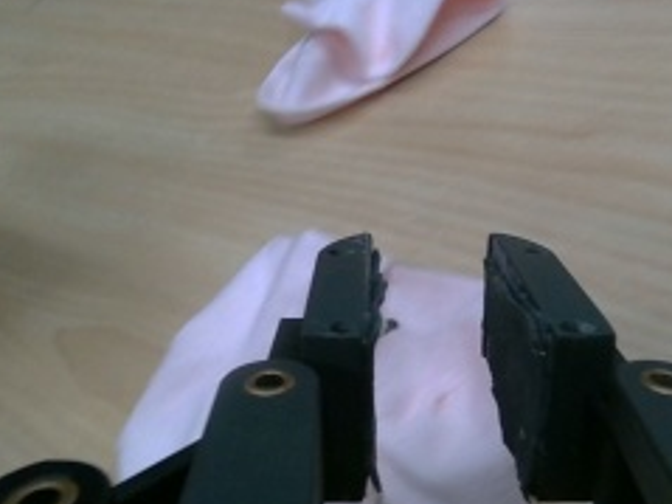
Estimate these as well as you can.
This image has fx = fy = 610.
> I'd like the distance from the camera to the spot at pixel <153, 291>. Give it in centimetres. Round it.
22 cm
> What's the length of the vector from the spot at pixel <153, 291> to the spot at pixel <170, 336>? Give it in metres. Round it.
0.02 m
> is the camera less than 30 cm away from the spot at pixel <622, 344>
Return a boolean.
true
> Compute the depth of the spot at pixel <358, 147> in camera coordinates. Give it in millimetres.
229 mm
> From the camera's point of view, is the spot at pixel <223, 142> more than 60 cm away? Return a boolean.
false
